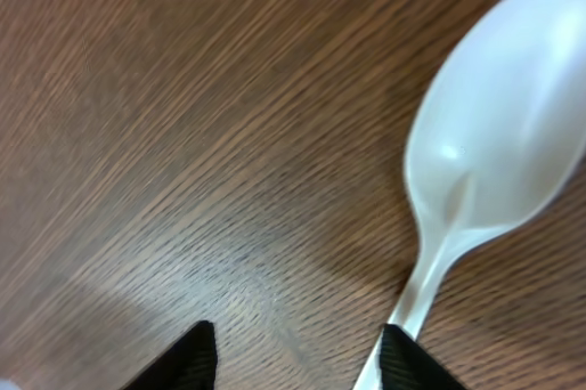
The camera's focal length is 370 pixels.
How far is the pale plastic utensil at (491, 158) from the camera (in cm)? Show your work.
True size ~ 4.1 cm
Opposite edges: (417, 114), (553, 195)
Size in pixels = sqrt((553 - 417)**2 + (195 - 114)**2) = 158 px
Depth = focal length * true size / size in pixels = 370 * 4.1 / 158 = 9.6 cm
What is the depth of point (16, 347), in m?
0.187
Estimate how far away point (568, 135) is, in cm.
9.2
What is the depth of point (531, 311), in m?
0.102
